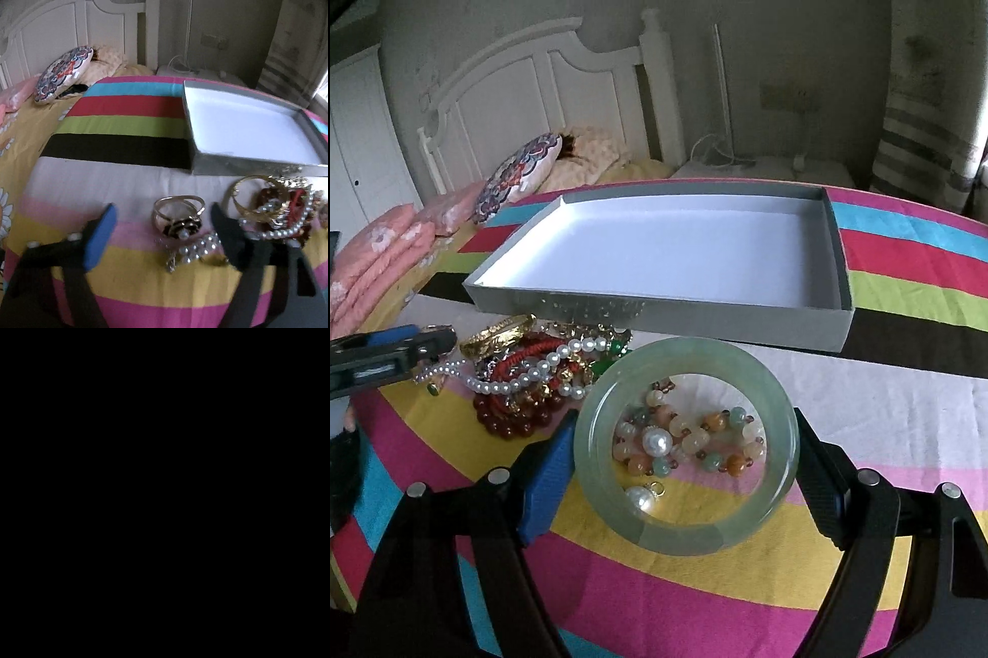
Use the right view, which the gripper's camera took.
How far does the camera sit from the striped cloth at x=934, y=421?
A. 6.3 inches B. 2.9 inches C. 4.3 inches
C
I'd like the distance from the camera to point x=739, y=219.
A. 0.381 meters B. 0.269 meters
B
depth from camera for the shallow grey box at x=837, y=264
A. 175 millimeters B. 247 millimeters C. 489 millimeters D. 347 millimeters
A
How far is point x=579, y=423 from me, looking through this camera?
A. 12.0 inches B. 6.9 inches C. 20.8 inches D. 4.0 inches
D
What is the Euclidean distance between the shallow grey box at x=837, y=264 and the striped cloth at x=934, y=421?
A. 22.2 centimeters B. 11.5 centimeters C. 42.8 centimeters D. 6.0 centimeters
B
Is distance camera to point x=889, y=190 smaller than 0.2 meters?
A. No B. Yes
A
